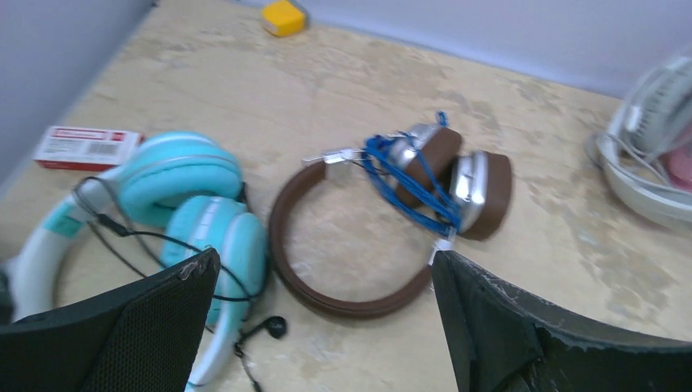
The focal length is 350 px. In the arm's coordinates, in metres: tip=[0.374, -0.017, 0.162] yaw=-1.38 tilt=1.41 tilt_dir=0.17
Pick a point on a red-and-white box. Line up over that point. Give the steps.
Red-and-white box: at (75, 149)
Where the gripper would land: (315, 336)
Gap right in the picture ≈ -0.220 m
Gap up in the picture ≈ 0.143 m
Picture right, in the arm's axes = (cos(yaw), sin(yaw)) = (cos(-1.38), sin(-1.38)) = (0.190, -0.982)
Picture up, in the arm's axes = (-sin(yaw), cos(yaw)) = (0.982, 0.190)
Move = gap right × picture right + gap up × picture up = -0.220 × (0.190, -0.982) + 0.143 × (0.982, 0.190) = (0.099, 0.243) m
New position = tip + move = (0.374, -0.017) + (0.099, 0.243) = (0.473, 0.226) m
Distance to move = √(0.099² + 0.243²) = 0.262 m
Lined up before the move (within 0.02 m)? 0.262 ≥ 0.02, so no
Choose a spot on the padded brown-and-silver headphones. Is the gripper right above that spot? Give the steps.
Padded brown-and-silver headphones: at (472, 177)
Where the gripper would land: (315, 336)
Gap right in the picture ≈ 0.120 m
Gap up in the picture ≈ 0.114 m
Picture right, in the arm's axes = (cos(yaw), sin(yaw)) = (cos(-1.38), sin(-1.38)) = (0.190, -0.982)
Picture up, in the arm's axes = (-sin(yaw), cos(yaw)) = (0.982, 0.190)
Move = gap right × picture right + gap up × picture up = 0.120 × (0.190, -0.982) + 0.114 × (0.982, 0.190) = (0.135, -0.096) m
New position = tip + move = (0.374, -0.017) + (0.135, -0.096) = (0.509, -0.113) m
Distance to move = √(0.135² + (-0.096)²) = 0.166 m
Lined up (within 0.02 m)? 0.166 ≥ 0.02, so no
